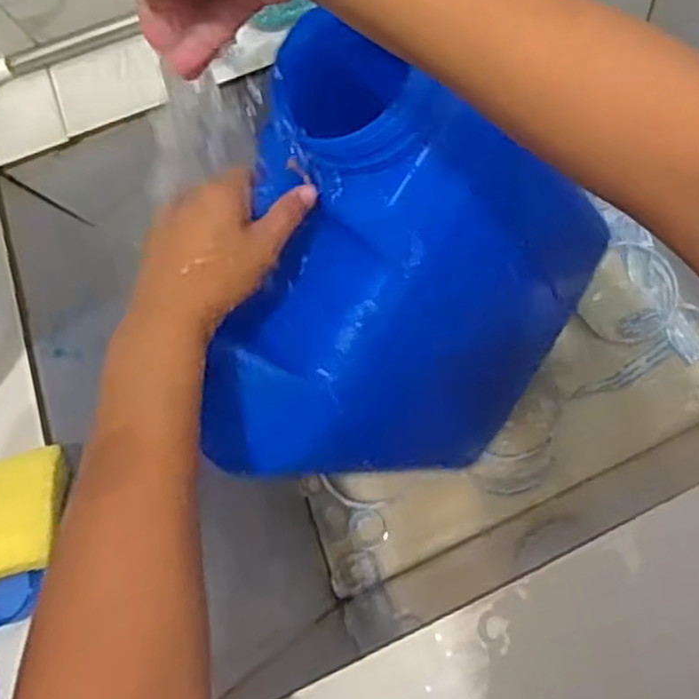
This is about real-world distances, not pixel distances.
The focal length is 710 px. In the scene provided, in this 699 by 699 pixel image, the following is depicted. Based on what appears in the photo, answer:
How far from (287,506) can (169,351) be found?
0.518 m

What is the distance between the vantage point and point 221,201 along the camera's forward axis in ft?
1.409

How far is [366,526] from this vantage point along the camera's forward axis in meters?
0.869

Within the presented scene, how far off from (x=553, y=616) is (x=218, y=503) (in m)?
0.400

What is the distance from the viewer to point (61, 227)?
0.638 m

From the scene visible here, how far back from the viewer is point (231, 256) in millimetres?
416

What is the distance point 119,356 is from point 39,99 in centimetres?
30.3

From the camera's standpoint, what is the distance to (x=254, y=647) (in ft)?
2.650

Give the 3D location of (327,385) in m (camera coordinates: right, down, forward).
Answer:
(-0.008, 0.019, 0.479)

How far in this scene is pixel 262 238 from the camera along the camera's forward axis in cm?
43.1

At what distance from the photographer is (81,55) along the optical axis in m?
0.591

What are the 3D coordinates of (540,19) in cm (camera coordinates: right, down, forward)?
(6.7, -11.7, 23.0)

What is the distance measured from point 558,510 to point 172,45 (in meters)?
0.660

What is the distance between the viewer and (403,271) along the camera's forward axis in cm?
48.4

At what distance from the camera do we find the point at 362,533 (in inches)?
34.10

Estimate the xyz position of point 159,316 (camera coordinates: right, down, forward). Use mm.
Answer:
(-91, -21, 393)

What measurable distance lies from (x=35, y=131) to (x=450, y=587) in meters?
0.608

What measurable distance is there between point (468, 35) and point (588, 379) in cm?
65.8
